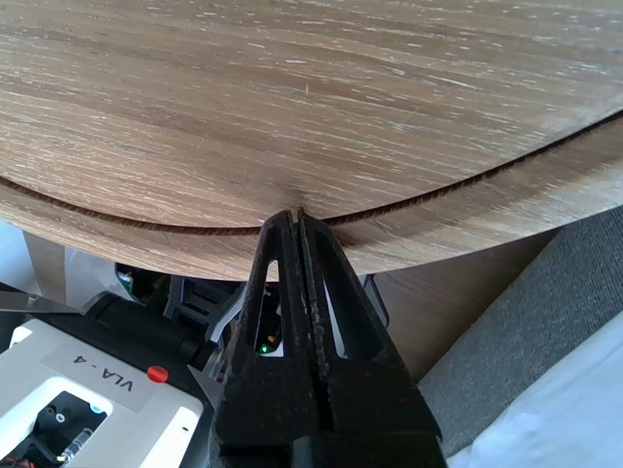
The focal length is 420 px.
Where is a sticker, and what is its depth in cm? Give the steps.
Location: (117, 381)
Opposite edges: (56, 350), (150, 397)
Size in pixels = √((150 − 56)² + (397 − 350)²) = 105 px
Physical size ≈ 9.8 cm
Depth = focal length × physical size ÷ size in pixels = 420 × 9.8 ÷ 105 = 39.2 cm
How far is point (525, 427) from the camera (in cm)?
48.6
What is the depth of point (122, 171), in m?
0.14
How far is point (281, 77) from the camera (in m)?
0.11
